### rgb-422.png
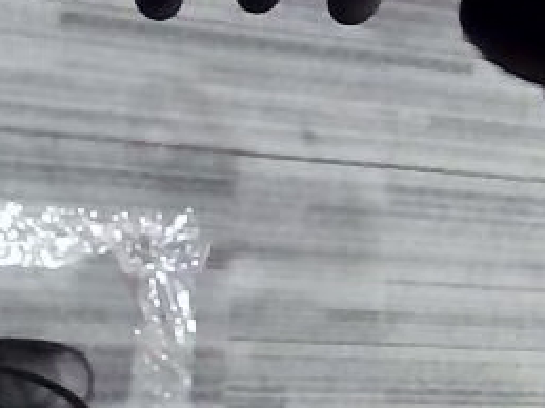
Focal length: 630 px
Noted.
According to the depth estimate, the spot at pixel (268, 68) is 665 mm from the camera.
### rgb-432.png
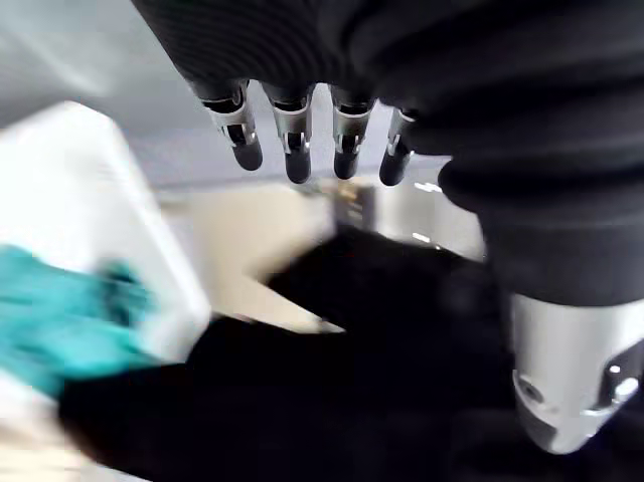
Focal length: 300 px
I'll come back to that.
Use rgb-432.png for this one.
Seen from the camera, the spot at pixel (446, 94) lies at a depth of 49 mm.
